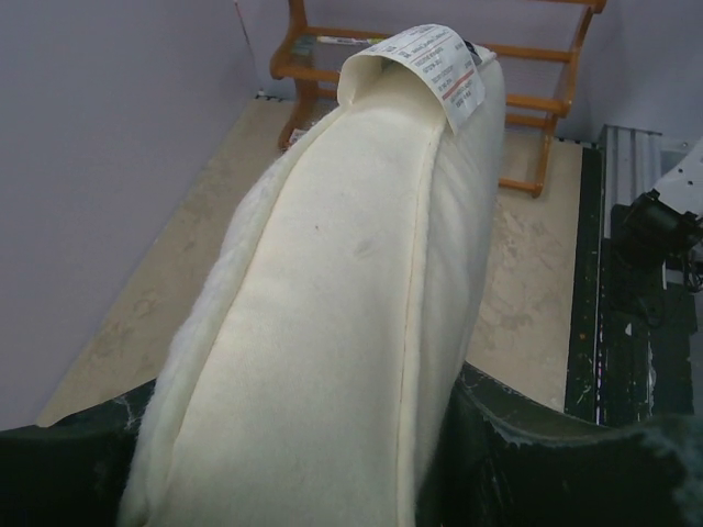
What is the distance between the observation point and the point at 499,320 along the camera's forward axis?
63.0 cm

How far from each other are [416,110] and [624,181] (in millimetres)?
769

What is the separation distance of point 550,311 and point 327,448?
2.100ft

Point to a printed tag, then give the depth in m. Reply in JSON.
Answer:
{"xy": [434, 60], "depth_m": 0.138}

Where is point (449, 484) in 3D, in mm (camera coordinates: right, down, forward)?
(19, 45, 88)

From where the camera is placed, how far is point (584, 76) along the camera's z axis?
74.9 cm

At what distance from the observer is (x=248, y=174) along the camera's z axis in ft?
2.74

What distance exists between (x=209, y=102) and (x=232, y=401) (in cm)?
88.5

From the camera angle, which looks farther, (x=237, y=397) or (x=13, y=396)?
(x=13, y=396)

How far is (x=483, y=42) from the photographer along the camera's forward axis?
2.392ft

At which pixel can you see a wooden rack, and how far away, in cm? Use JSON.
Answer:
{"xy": [534, 103], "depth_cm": 64.4}

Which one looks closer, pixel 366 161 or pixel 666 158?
pixel 366 161

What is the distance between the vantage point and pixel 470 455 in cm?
7.5

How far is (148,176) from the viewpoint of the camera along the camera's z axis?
2.382 ft

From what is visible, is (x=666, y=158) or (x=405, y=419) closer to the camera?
(x=405, y=419)

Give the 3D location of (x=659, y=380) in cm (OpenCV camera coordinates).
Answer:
(40.1, 15.0, 55.9)

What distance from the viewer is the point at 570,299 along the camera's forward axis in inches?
25.17

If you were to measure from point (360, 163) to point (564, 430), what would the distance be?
72mm

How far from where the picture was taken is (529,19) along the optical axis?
67.6cm
